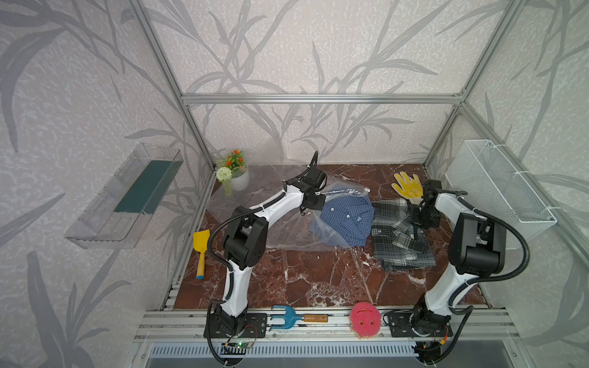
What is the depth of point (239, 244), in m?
0.540
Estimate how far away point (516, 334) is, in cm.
74.3
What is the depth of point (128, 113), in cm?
71.0
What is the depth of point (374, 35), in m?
0.799
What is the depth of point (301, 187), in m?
0.688
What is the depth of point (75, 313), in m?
0.551
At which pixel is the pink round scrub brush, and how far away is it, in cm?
(365, 318), 73.3 cm
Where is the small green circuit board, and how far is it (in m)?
(235, 344), 0.720 m
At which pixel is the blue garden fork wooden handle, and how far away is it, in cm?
(291, 318), 74.5 cm
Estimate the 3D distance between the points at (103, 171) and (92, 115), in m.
0.150
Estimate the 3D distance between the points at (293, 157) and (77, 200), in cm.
85.6
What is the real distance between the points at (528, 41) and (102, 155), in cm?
130.4
